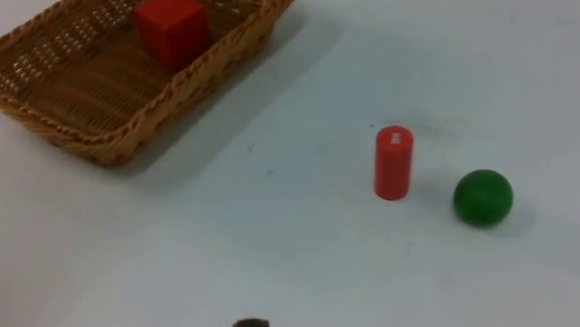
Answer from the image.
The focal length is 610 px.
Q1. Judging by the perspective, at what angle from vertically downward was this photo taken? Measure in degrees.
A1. 44 degrees

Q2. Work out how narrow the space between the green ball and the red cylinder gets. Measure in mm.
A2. 36 mm

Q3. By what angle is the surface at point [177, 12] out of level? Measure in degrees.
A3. 3 degrees

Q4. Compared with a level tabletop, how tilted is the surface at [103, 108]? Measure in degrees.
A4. 1 degree

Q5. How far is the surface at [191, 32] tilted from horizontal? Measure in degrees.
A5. 87 degrees

